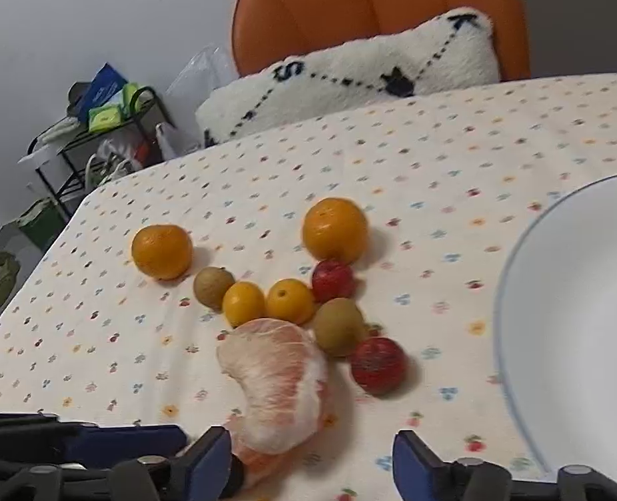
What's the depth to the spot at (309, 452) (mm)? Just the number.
206
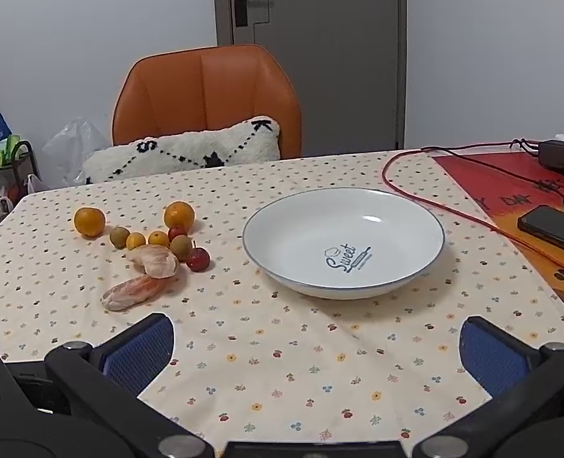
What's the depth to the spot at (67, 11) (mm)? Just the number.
1750
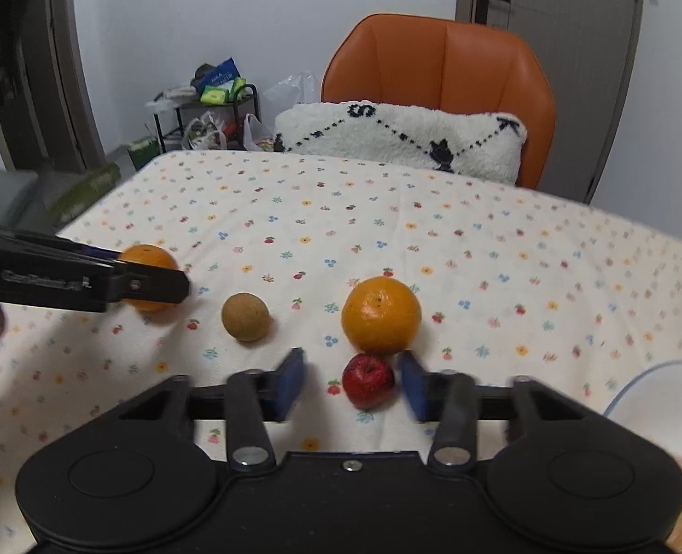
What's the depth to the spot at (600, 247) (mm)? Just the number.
242
